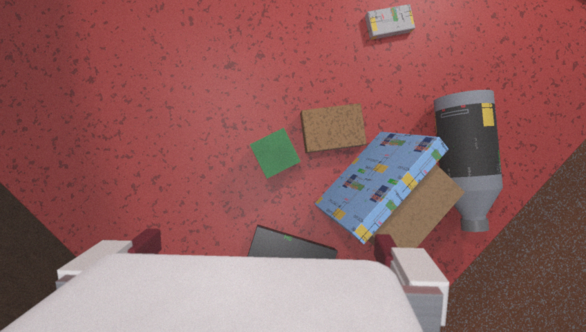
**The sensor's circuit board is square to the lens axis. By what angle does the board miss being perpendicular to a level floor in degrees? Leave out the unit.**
85

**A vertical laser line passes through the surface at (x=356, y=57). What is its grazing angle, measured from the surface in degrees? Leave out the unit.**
90

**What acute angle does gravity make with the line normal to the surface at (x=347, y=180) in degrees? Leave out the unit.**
75

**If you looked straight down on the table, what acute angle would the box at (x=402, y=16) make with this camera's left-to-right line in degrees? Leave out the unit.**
12

